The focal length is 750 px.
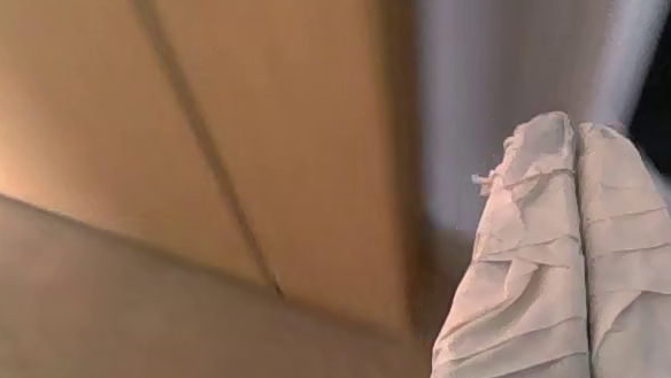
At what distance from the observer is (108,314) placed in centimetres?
84.9

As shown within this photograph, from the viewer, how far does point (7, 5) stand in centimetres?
53.4

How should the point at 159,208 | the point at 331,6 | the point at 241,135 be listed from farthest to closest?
the point at 159,208 > the point at 241,135 > the point at 331,6

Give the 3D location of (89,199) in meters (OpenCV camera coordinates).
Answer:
(-0.236, 0.010, 0.802)

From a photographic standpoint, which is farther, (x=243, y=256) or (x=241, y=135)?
(x=243, y=256)

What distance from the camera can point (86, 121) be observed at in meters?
0.638

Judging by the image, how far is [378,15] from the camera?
0.385 metres

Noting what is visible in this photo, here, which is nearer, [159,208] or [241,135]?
[241,135]

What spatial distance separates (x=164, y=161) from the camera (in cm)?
64.1

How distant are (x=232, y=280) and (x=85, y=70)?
347 mm

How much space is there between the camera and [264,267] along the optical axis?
768mm

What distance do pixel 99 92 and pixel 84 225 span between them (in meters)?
0.357

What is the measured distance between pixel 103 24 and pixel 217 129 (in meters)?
0.101

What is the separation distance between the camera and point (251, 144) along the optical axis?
0.554 m

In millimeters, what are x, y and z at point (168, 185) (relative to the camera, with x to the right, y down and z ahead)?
(-138, -3, 686)

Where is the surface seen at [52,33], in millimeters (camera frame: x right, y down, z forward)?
(-182, -103, 540)

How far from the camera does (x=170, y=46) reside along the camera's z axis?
490 millimetres

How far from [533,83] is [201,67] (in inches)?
9.32

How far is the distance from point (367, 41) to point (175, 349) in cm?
51.8

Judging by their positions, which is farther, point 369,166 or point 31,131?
point 31,131

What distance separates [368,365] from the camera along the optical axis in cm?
78.6

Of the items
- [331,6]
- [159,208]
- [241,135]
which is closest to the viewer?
[331,6]

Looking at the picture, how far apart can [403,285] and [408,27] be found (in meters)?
0.297
